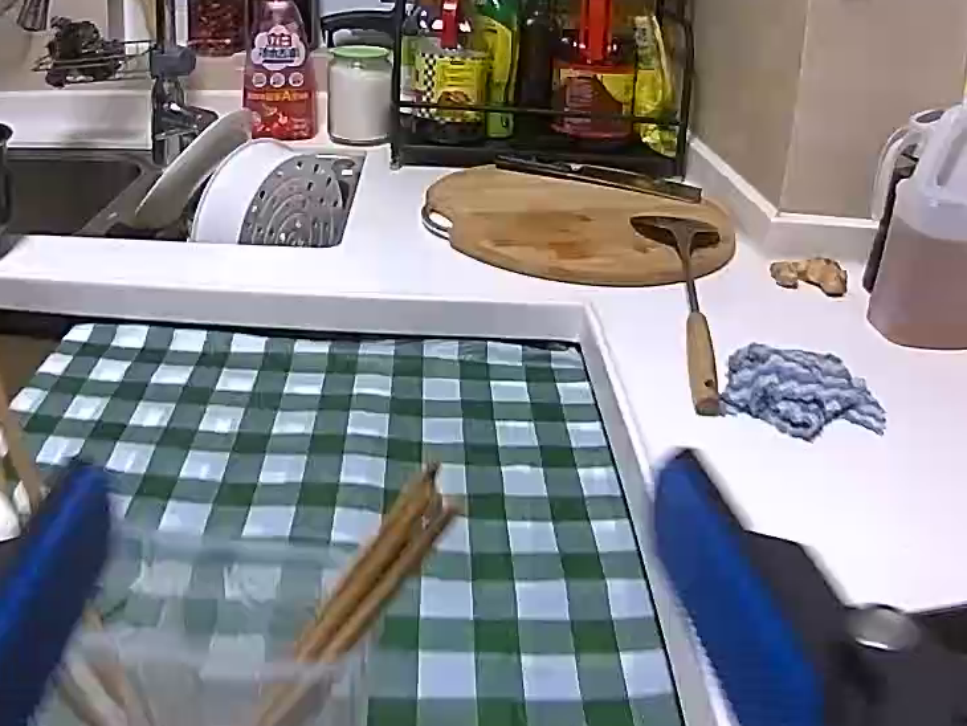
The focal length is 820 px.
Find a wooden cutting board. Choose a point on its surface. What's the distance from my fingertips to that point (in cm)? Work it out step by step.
Where the fingertips would meet: pixel (384, 481), depth: about 12.9 cm
Wooden cutting board: pixel (566, 231), depth: about 82.0 cm
Ahead = object depth - fingertip depth = 82.0 - 12.9 = 69.1 cm
Right of the fingertips: about 19.2 cm
Down from the fingertips: about -6.3 cm
Straight-line distance = sqrt(ahead^2 + right^2 + down^2) = sqrt(69.1^2 + 19.2^2 + (-6.3)^2) = 72.0 cm
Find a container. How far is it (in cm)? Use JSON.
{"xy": [963, 200], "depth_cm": 57.9}
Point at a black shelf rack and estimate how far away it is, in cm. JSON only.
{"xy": [537, 129], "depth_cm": 112.5}
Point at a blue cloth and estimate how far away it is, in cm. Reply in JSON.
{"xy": [794, 392], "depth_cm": 52.3}
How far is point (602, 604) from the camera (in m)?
0.44
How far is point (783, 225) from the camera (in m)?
0.77
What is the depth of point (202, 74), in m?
1.22
